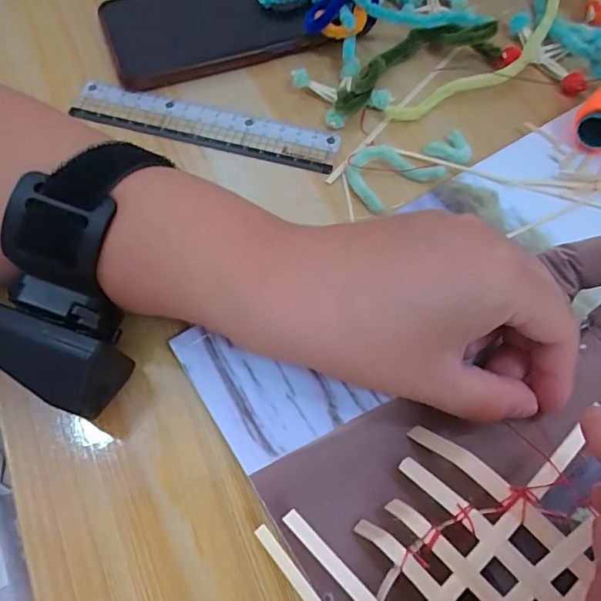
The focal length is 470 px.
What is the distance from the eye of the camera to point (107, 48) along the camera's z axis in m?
0.32

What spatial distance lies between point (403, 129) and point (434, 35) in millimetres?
72

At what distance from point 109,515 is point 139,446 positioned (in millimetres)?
28

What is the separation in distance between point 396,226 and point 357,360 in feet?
0.17

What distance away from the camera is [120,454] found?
20.2cm

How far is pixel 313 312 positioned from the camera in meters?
0.16

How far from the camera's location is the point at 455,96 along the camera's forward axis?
0.29 m

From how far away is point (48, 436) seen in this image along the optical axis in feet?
0.67

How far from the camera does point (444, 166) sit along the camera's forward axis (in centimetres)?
26.0

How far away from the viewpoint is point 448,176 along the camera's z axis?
10.23 inches

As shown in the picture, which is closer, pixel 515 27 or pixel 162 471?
pixel 162 471

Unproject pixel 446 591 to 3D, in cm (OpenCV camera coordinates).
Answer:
(4.9, 9.7, 15.9)

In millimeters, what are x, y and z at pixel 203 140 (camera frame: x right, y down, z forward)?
(-56, -93, 275)

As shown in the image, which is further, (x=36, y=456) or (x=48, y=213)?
(x=36, y=456)

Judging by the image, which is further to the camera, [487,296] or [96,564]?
[96,564]

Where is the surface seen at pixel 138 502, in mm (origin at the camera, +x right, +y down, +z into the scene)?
(-66, 82, 193)

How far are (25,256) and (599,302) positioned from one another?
0.25 meters

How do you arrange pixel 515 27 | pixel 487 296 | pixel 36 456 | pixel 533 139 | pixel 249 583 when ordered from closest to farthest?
1. pixel 487 296
2. pixel 249 583
3. pixel 36 456
4. pixel 533 139
5. pixel 515 27

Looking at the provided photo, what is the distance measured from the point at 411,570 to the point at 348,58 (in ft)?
0.89

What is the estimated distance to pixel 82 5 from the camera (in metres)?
0.32

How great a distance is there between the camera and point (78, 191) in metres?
0.17

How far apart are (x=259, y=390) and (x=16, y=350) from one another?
9.7 centimetres

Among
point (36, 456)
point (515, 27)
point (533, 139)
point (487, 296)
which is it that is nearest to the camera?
point (487, 296)
